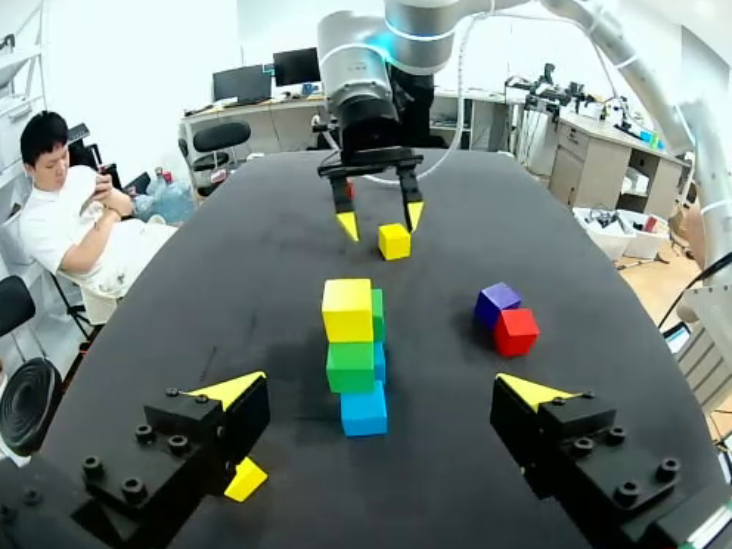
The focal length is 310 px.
**Question:** Which has the lower depth value, the surface at (499,87) or the surface at (374,499)? Use a full sentence.
**Answer:** Between the surface at (374,499) and the surface at (499,87), the nearer to the camera turns out to be the surface at (374,499).

**Question:** Where along the depth axis is the surface at (440,127), counting from the camera? Use a full sentence.
**Answer:** The surface at (440,127) has a depth from the camera of 2.514 metres.

**Question:** Which object lies further away from the lens, the surface at (260,279) or the surface at (155,158)? Use a full sentence.
**Answer:** Measured from the camera, the farther of the surface at (260,279) and the surface at (155,158) is the surface at (155,158).

**Question:** Is the surface at (464,478) or the surface at (304,382) the nearer one? Use a full sentence.
**Answer:** The nearer to the camera, of the surface at (464,478) and the surface at (304,382), is the surface at (464,478).

